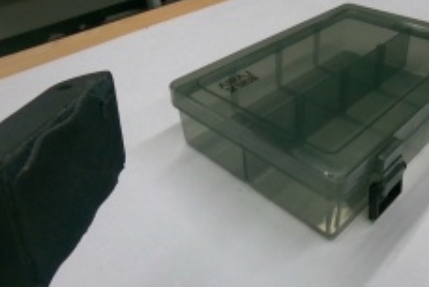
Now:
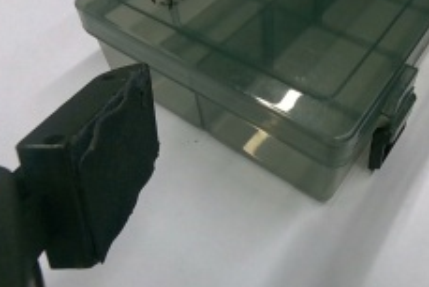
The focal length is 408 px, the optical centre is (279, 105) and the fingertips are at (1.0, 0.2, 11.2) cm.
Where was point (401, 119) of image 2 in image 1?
[391, 177]
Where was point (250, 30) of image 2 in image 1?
[286, 109]
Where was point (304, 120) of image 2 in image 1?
[314, 164]
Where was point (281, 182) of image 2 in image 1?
[300, 223]
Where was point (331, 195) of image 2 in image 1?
[337, 233]
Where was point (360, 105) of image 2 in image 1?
[356, 159]
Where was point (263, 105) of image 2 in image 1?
[287, 154]
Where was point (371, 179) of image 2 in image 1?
[371, 227]
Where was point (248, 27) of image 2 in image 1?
[285, 107]
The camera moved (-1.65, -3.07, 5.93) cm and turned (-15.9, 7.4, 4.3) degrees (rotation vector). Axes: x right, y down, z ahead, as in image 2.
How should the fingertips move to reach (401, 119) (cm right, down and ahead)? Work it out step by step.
Match in image 1: (391, 177)
Lens distortion: small
Without the rotation = (391, 177) rotated by (15.9, -7.4, -4.3) degrees = (336, 56)
Shift in x = 336 - 401 = -65 px
Pixels from centre = 336 - 279 = 57 px
Depth = (focal length × move right - pixels from centre × move ahead) / shift = (408 × (-1.65) - 57 × 5.93) / (-65) = (-673.2 - 338.01) / (-65) = -1011.21 / (-65) = 15.6 cm
Right of the camera = (x - centre x) × depth / focal length = (401 - 279) × 15.6 / 408 = 4.7 cm
Down from the camera = (y - centre y) × depth / focal length = (119 - 105) × 15.6 / 408 = 0.5 cm
Offset = (right, down, depth) - fingertips = (4.7, 0.5, 15.6) - (1.0, 0.2, 11.2) = (3.7, 0.3, 4.4) cm
Would the fingertips close on that exact spot? no
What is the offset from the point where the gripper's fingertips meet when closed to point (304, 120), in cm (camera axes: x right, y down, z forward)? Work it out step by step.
Match in image 1: (314, 164)
Lens distortion: small
Without the rotation = (314, 164) rotated by (15.9, -7.4, -4.3) degrees = (261, 49)
Shift in y = 49 - 120 = -71 px
Pixels from centre = 49 - 105 = -56 px
Depth = (focal length × move down - pixels from centre × move ahead) / shift = (408 × (-3.07) - (-56) × 5.93) / (-71) = (-1252.56 - (-332.08)) / (-71) = -920.48 / (-71) = 13.0 cm
Right of the camera = (x - centre x) × depth / focal length = (304 - 279) × 13.0 / 408 = 0.8 cm
Down from the camera = (y - centre y) × depth / focal length = (120 - 105) × 13.0 / 408 = 0.5 cm
Offset = (right, down, depth) - fingertips = (0.8, 0.5, 13.0) - (1.0, 0.2, 11.2) = (-0.2, 0.3, 1.8) cm
Would the fingertips close on that exact spot? no
